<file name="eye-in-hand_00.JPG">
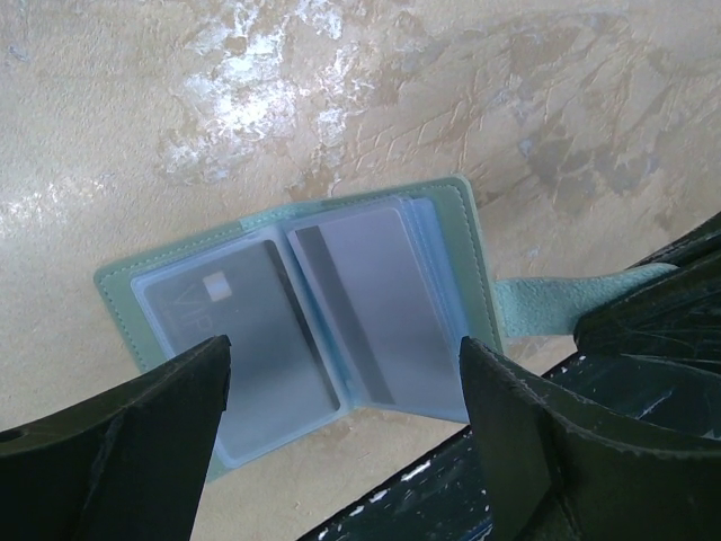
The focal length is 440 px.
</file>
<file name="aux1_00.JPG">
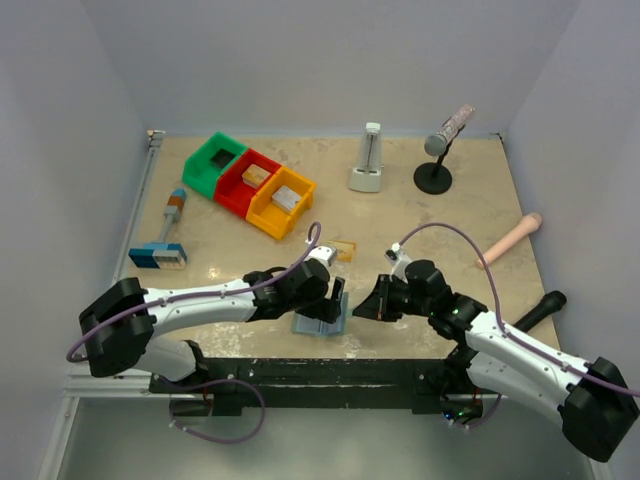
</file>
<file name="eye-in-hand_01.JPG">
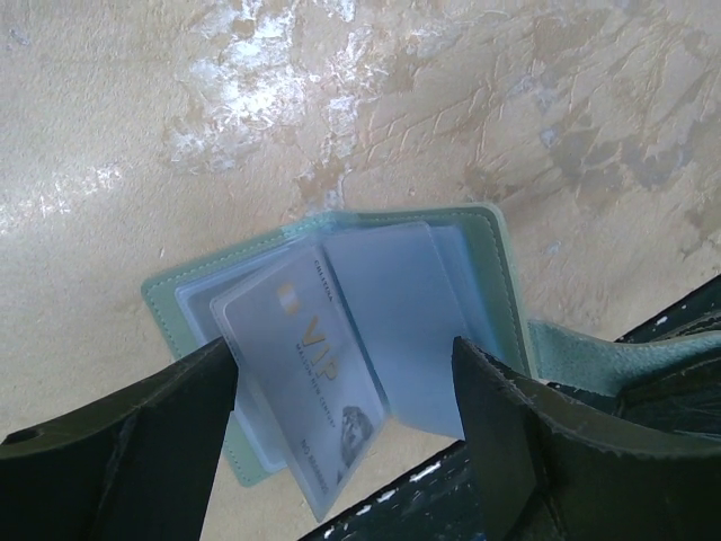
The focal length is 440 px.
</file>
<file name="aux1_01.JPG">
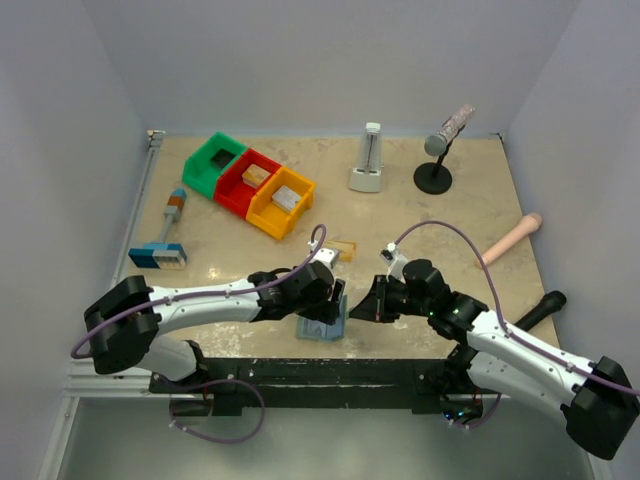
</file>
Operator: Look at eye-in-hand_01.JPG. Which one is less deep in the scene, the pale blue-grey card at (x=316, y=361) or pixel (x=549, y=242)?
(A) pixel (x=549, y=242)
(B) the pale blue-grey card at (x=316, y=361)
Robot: (B) the pale blue-grey card at (x=316, y=361)
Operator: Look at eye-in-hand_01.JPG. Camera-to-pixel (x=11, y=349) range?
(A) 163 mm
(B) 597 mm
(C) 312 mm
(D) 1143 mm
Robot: (A) 163 mm
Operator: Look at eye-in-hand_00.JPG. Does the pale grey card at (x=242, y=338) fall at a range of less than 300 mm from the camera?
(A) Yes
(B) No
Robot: (A) Yes
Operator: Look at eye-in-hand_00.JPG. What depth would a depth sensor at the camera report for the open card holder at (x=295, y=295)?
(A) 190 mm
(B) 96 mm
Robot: (A) 190 mm
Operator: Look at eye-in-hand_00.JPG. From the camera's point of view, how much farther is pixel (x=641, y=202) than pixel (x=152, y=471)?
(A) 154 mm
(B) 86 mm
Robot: (A) 154 mm
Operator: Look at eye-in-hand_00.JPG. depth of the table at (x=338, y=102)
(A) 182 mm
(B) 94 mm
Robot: (A) 182 mm
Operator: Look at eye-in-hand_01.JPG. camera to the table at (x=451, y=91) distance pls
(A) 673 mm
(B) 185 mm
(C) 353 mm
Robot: (B) 185 mm
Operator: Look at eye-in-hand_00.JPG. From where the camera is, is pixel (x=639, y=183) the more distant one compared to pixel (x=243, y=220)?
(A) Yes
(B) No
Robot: (A) Yes
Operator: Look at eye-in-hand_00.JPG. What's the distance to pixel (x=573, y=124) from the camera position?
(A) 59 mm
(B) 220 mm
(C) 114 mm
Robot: (B) 220 mm
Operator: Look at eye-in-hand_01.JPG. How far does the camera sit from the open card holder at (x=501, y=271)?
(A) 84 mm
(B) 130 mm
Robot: (B) 130 mm
